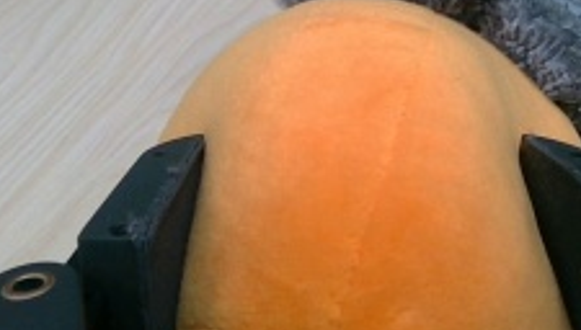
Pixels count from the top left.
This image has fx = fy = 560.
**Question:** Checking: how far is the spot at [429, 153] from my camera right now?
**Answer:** 82 millimetres.

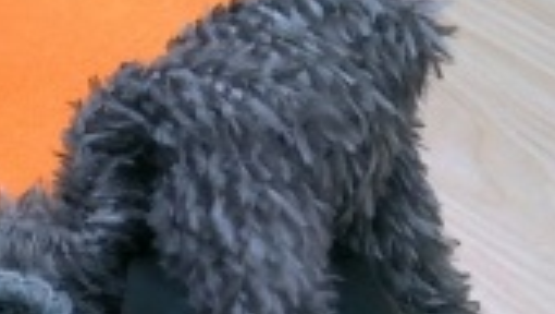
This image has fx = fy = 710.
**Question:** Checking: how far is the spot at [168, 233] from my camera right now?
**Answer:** 80 millimetres.

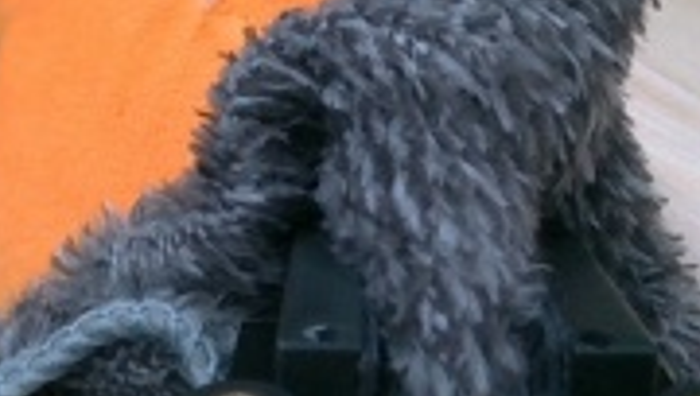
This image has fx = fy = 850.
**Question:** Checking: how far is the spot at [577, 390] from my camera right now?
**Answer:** 70 millimetres.

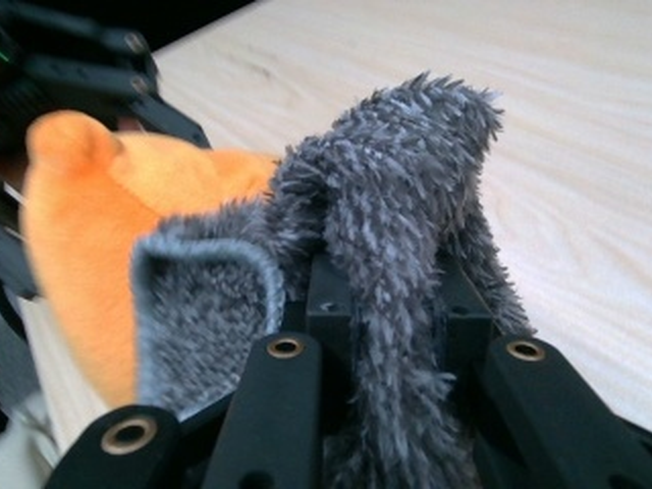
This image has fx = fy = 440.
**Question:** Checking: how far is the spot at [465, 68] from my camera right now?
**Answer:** 349 millimetres.

